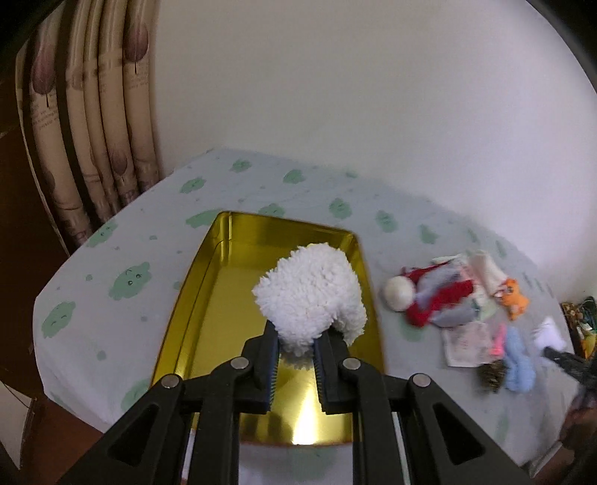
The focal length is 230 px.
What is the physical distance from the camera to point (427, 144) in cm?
41.6

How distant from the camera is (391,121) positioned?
409mm

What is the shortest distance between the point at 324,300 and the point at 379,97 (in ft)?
1.600

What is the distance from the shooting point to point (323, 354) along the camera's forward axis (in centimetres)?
8.3

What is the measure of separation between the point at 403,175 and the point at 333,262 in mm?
493

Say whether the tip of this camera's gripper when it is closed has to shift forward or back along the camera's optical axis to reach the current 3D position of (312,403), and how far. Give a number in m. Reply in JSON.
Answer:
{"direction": "forward", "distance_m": 0.048}

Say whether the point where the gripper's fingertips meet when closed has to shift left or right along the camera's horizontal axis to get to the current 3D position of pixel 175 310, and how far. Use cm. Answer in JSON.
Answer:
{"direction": "left", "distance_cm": 9.8}

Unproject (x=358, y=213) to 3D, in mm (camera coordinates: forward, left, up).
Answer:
(412, -120, 80)

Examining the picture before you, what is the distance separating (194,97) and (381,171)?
537 millimetres

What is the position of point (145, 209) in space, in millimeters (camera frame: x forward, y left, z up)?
(326, 254, 81)

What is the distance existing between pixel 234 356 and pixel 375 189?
0.457 m

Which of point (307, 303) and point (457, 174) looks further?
point (457, 174)

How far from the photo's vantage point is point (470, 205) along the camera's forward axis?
1.537 feet

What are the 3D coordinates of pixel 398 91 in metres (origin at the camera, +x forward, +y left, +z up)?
(0.357, -0.221, 0.350)

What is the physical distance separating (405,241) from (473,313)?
18.3 cm

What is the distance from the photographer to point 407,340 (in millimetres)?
238

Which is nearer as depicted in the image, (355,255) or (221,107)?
(355,255)

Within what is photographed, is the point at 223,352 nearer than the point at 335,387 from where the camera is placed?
No

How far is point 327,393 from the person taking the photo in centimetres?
6.5

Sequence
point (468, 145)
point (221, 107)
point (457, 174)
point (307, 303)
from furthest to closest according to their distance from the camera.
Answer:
point (221, 107)
point (457, 174)
point (468, 145)
point (307, 303)

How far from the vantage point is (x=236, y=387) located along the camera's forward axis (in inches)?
2.55

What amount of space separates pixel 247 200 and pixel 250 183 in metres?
0.063

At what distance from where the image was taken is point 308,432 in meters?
0.158

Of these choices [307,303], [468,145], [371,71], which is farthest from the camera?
[468,145]

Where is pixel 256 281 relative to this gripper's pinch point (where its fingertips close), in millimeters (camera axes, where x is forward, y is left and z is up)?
(134, 44, 6)

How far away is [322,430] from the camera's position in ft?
0.525

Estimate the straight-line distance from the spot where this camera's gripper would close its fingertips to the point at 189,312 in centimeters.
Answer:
12.0
